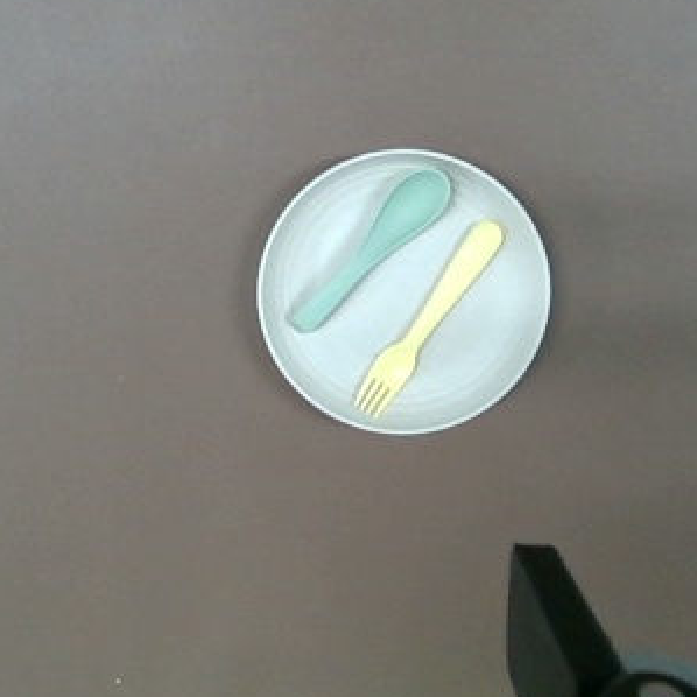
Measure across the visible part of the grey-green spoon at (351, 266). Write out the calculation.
Actual size ~ 14.9 cm
Endpoints: (291, 326), (443, 175)
Size in the image = sqrt((443 - 291)**2 + (326 - 175)**2) = 214 px
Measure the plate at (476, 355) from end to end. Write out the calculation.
Actual size ~ 20.2 cm
Endpoints: (301, 395), (507, 189)
Size in the image = sqrt((507 - 301)**2 + (395 - 189)**2) = 291 px
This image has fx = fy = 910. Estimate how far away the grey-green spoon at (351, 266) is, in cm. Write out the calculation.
Distance = focal length * actual size / size in the image = 910 * 14.9 / 214 = 63.4 cm
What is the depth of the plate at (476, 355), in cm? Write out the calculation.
Distance = focal length * actual size / size in the image = 910 * 20.2 / 291 = 63.2 cm
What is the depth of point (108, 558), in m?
0.681
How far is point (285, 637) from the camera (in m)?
0.687
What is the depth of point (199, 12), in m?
0.616
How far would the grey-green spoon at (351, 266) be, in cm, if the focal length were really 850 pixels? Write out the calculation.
Distance = focal length * actual size / size in the image = 850 * 14.9 / 214 = 59.2 cm
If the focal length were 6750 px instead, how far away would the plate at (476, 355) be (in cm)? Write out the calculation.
Distance = focal length * actual size / size in the image = 6750 * 20.2 / 291 = 468.6 cm
